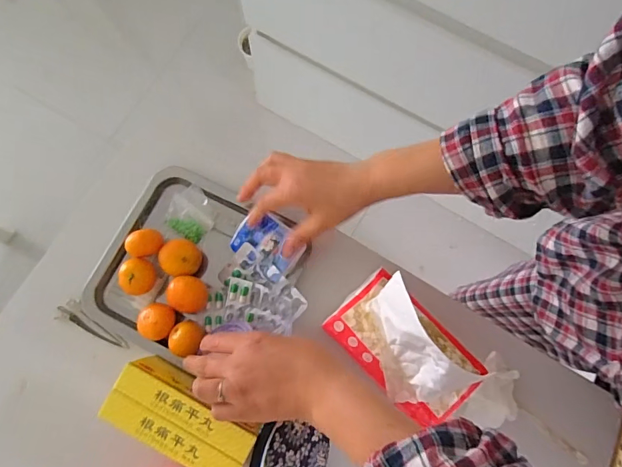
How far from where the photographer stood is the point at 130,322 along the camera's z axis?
0.47 meters

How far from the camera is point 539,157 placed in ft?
1.16

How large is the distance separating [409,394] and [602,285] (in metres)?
0.22

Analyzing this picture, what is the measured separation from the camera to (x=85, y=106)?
4.973ft

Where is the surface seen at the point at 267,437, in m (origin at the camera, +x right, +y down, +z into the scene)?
(-0.040, 0.185, 0.389)

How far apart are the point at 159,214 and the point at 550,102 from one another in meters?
0.41

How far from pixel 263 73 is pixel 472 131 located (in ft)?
3.25

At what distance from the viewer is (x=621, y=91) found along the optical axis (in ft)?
0.99

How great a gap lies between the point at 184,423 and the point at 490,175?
1.133ft

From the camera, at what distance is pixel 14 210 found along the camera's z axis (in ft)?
5.12

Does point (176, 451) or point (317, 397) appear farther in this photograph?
point (176, 451)

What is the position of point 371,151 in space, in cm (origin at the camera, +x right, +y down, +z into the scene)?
(17.2, -23.6, 123.6)

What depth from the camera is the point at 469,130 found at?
0.38m

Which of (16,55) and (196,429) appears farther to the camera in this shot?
(16,55)

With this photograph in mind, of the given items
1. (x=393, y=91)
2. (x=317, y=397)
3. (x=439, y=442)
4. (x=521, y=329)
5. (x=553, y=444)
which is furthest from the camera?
(x=393, y=91)

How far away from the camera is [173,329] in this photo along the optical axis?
0.45 metres

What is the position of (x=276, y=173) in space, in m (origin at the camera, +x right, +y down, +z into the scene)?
(-0.036, -0.062, 0.442)

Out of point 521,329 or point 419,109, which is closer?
point 521,329

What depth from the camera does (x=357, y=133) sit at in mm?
1220

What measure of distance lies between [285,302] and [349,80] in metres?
0.75

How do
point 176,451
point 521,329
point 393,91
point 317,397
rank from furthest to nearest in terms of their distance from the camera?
1. point 393,91
2. point 521,329
3. point 176,451
4. point 317,397

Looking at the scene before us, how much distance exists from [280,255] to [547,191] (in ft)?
0.85

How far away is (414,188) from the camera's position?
0.41 metres
